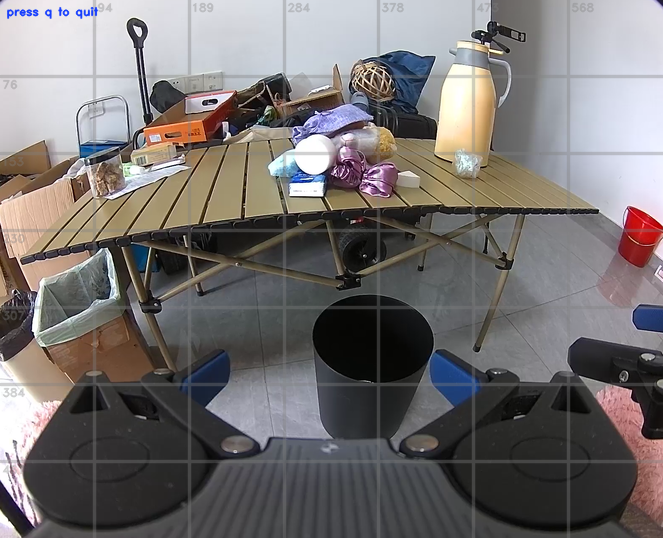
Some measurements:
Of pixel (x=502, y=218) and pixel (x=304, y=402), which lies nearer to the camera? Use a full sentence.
Of pixel (x=304, y=402) and pixel (x=502, y=218), the one nearer the lens is pixel (x=304, y=402).
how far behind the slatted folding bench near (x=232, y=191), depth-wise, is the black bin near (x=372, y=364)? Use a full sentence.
Relative to the camera, the black bin near (x=372, y=364) is deeper than the slatted folding bench near (x=232, y=191) by 23.1 cm.
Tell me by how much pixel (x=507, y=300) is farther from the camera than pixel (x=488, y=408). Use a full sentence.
The range offset of pixel (x=507, y=300) beyond pixel (x=488, y=408) is 96.4 cm.
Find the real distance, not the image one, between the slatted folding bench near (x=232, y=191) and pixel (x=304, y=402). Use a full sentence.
The real-world distance between the slatted folding bench near (x=232, y=191) and pixel (x=304, y=402) is approximately 51.4 cm.
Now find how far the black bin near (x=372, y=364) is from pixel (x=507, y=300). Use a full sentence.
The vector from pixel (x=507, y=300) to the black bin near (x=372, y=364) has a length of 63.8 cm.
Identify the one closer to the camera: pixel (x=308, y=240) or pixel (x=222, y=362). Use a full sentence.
Looking at pixel (x=308, y=240) and pixel (x=222, y=362), what sits nearer the lens is pixel (x=222, y=362).
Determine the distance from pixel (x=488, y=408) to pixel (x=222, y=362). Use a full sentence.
The real-world distance between pixel (x=488, y=408) and pixel (x=222, y=362) is approximately 10.5 cm.
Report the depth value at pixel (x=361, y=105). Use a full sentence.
The camera sees pixel (x=361, y=105) at a depth of 101.0 cm.
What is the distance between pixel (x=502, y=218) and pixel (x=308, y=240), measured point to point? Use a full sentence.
Between pixel (x=502, y=218) and pixel (x=308, y=240), the distance is 114.4 cm.
